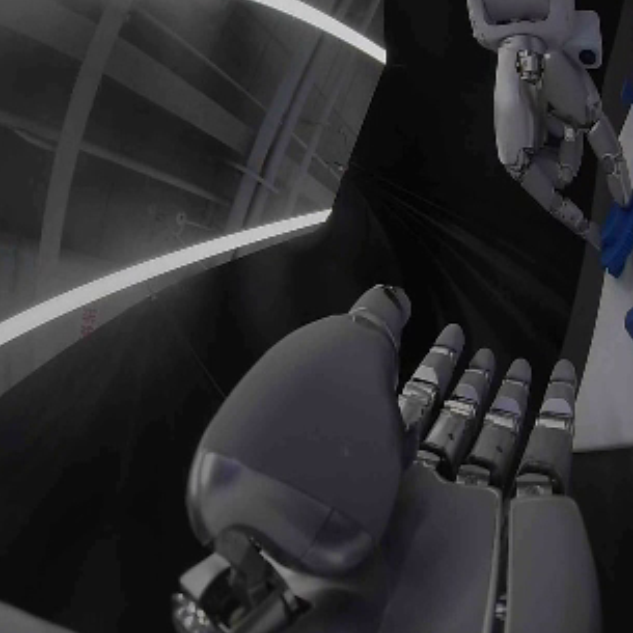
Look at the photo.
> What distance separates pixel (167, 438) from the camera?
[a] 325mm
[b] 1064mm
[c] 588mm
[c] 588mm
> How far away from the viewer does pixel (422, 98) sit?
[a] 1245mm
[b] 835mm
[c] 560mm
[a] 1245mm
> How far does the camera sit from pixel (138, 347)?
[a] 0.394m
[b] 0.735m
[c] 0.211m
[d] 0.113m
[b] 0.735m
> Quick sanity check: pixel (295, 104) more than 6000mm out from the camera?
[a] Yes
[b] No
[b] No
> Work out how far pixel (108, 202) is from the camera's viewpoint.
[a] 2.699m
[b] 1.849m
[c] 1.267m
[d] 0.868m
[b] 1.849m
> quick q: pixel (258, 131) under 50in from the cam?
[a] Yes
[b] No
[b] No
